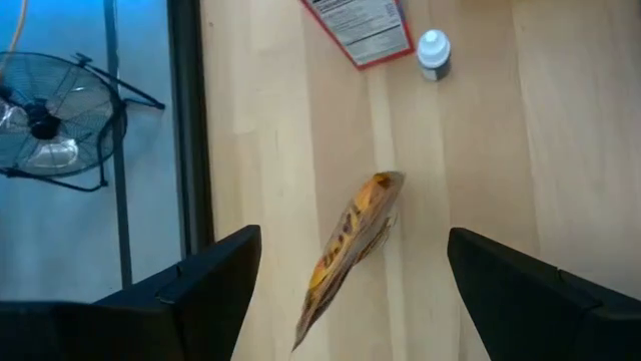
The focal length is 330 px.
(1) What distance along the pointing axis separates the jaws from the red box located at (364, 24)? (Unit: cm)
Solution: Approx. 9.6 centimetres.
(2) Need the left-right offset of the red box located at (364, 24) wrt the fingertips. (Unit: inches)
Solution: Maybe 0.4 inches to the right.
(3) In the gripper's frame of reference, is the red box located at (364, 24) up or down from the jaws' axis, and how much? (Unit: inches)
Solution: Move 3.0 inches up.
